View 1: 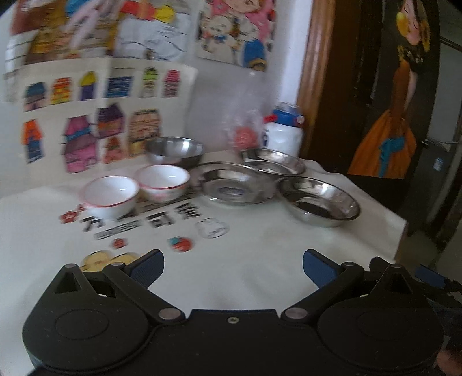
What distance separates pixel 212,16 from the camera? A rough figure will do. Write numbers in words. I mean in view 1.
thirty-six centimetres
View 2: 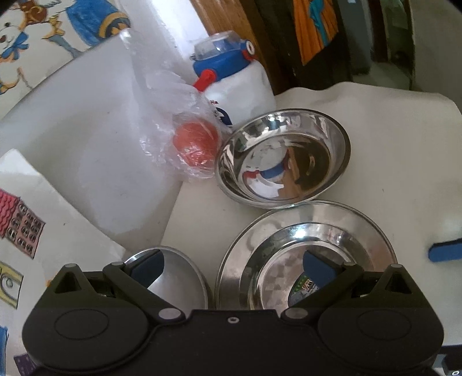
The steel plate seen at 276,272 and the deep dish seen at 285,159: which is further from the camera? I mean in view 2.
the deep dish
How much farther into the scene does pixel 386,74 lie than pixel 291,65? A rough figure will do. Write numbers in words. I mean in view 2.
seventy-four centimetres
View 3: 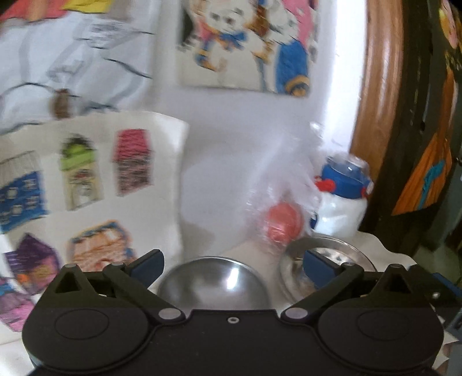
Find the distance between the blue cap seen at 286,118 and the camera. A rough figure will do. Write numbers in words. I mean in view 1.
fifty-four centimetres
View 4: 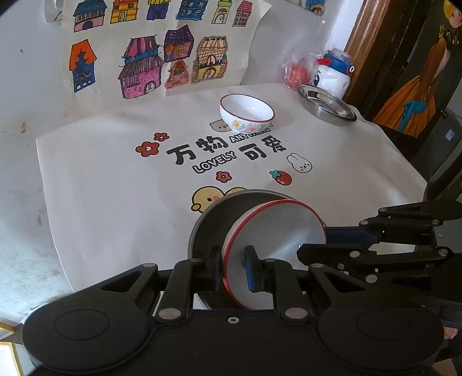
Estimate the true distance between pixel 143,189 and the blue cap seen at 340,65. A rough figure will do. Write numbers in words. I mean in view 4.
fifty-seven centimetres
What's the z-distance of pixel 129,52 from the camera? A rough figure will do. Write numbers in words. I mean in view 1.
thirty-one centimetres
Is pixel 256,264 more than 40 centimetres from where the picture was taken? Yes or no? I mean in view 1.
no
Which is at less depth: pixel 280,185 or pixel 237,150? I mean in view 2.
pixel 280,185
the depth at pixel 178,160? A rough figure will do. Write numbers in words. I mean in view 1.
thirty-eight centimetres
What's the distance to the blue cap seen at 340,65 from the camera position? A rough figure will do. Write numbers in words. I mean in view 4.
forty-five centimetres
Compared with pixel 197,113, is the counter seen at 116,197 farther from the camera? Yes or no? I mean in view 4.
no
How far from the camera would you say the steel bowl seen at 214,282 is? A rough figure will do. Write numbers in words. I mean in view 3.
twenty-five centimetres
